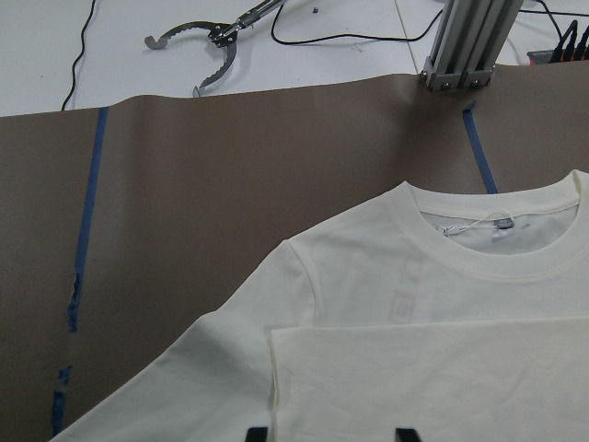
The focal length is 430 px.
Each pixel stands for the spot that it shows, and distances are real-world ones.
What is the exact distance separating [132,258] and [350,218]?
0.208 meters

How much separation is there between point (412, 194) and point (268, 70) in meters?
0.345

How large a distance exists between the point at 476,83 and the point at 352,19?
12.14 inches

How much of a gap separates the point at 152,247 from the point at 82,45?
0.475 metres

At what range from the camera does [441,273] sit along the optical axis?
1.235ft

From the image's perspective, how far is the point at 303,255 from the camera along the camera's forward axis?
0.391 m

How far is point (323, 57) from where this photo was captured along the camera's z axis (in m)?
0.655

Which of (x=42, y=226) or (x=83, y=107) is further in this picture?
(x=83, y=107)

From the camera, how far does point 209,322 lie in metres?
0.365

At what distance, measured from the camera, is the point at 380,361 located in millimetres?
345

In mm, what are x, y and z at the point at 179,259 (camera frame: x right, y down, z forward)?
(-107, 37, 395)

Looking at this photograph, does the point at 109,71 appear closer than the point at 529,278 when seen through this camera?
No

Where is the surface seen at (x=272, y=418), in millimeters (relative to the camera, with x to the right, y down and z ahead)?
(-18, 154, 329)

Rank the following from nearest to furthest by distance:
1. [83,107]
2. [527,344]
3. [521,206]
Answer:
[527,344], [521,206], [83,107]

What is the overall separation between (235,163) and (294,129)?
75 millimetres

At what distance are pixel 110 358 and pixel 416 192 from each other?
12.34 inches

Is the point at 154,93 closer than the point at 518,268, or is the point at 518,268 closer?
the point at 518,268

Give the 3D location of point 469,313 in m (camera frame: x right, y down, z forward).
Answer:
(0.147, 0.079, 0.359)

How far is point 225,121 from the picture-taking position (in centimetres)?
47.0

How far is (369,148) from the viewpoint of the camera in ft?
1.455

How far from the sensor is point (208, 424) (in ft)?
1.079

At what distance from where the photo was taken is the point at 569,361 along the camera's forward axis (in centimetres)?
33.8

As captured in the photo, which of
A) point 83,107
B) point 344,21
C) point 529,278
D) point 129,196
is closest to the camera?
point 529,278
